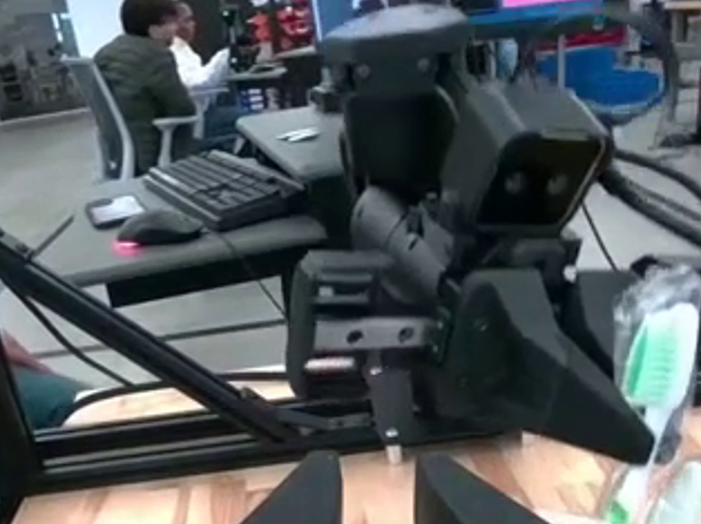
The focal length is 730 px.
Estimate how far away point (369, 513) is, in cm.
51.9
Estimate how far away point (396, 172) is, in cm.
32.9
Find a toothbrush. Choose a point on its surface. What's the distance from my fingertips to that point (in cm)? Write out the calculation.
Where the fingertips would meet: pixel (378, 480), depth ≈ 10.9 cm
Toothbrush: pixel (668, 335), depth ≈ 20.2 cm
Ahead = object depth − fingertip depth = 20.2 − 10.9 = 9.3 cm
Right of the fingertips ≈ 9.0 cm
Down from the fingertips ≈ -2.4 cm
Straight-line distance = √(ahead² + right² + down²) = √(9.3² + 9.0² + (-2.4)²) = 13.2 cm
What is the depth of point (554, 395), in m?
0.238
